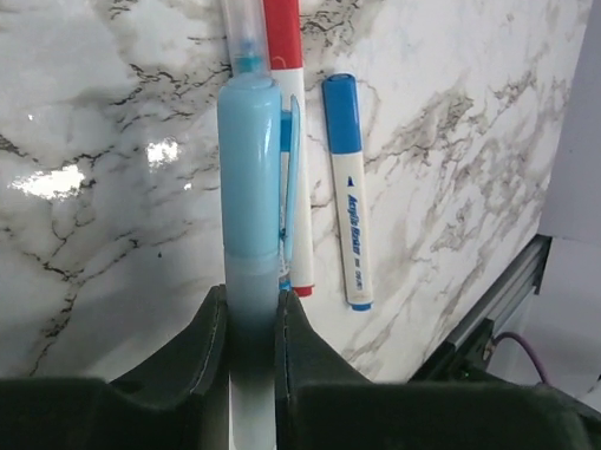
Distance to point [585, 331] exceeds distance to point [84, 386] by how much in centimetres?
62.4cm
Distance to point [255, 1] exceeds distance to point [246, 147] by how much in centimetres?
4.6cm
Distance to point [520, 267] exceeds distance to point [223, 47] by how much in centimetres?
46.0cm
